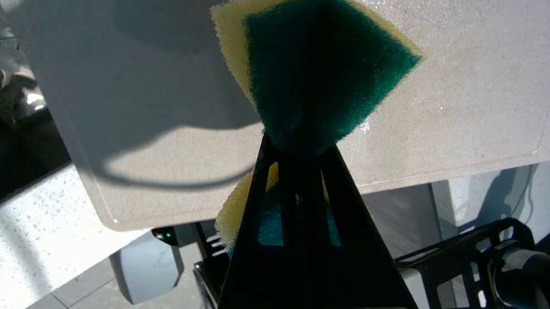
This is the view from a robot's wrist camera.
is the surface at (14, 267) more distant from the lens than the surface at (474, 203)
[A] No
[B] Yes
A

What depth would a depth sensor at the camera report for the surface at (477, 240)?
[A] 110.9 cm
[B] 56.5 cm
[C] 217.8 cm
B

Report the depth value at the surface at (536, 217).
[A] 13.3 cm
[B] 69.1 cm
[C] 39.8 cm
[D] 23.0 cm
B

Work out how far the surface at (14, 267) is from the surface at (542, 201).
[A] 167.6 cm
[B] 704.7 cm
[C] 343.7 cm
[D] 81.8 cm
D

